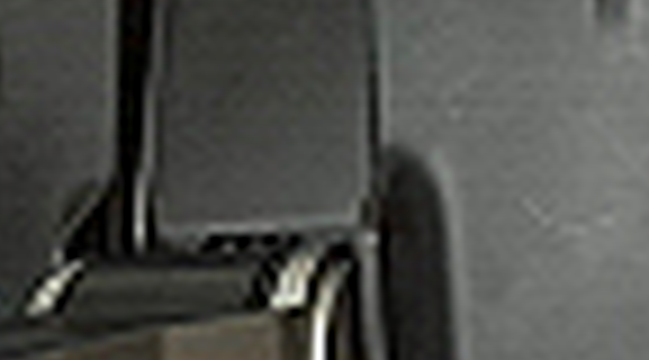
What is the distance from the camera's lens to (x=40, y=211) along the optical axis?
1.849ft

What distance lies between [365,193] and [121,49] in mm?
207

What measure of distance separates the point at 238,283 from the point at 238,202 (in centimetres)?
14.0

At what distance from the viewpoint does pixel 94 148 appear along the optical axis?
1.809ft

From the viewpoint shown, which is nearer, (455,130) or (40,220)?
(455,130)

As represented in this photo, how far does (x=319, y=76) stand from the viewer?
528 millimetres

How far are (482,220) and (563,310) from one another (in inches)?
2.37

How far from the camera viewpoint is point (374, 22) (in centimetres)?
47.9

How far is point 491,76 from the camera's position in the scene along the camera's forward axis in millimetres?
445

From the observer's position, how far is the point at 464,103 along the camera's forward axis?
17.66 inches

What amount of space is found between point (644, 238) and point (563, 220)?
0.127 ft

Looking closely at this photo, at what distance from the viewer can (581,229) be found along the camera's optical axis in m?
0.418

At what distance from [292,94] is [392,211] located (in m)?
0.124

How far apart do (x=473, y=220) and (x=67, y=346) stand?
237mm

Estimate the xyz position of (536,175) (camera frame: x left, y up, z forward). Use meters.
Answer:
(-0.110, 0.003, 0.430)

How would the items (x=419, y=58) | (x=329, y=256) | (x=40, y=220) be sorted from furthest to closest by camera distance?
(x=40, y=220) → (x=419, y=58) → (x=329, y=256)

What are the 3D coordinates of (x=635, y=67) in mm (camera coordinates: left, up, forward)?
(-158, 58, 419)

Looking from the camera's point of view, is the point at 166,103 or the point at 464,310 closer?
the point at 464,310

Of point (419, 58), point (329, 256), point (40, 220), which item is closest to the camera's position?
point (329, 256)

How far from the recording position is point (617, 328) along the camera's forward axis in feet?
1.329

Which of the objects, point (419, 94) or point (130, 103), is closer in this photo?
point (419, 94)

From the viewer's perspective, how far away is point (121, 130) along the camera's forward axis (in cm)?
55.5

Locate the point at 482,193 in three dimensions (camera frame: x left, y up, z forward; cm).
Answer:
(-8.3, -0.7, 43.8)
